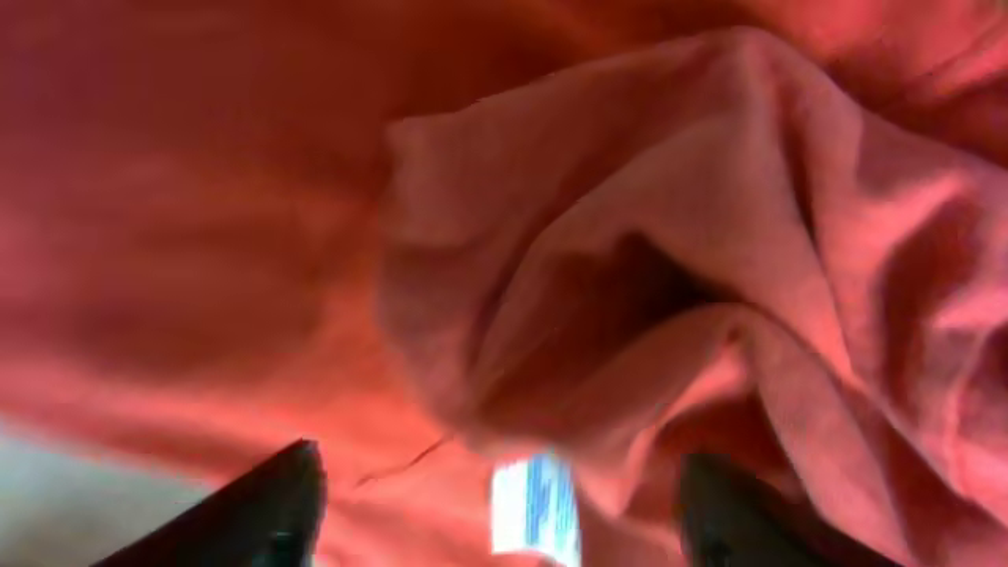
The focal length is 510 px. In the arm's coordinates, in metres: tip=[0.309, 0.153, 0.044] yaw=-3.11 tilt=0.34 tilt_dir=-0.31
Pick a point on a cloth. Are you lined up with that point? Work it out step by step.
Cloth: pixel (630, 237)
Where the gripper would land: (543, 383)
Gap right in the image ≈ 0.017 m
Gap up in the image ≈ 0.037 m
Image right, in the arm's axes = (cos(yaw), sin(yaw)) = (cos(-3.11), sin(-3.11)) = (-1.000, -0.032)
Image up, in the arm's axes = (-sin(yaw), cos(yaw)) = (0.032, -1.000)
Move = gap right × image right + gap up × image up = 0.017 × (-1.000, -0.032) + 0.037 × (0.032, -1.000) = (-0.016, -0.038) m
Goal = tip + move = (0.309, 0.153) + (-0.016, -0.038) = (0.293, 0.115) m
Distance to move = √((-0.016)² + (-0.038)²) = 0.041 m
Lined up (within 0.02 m)? 0.041 ≥ 0.02, so no
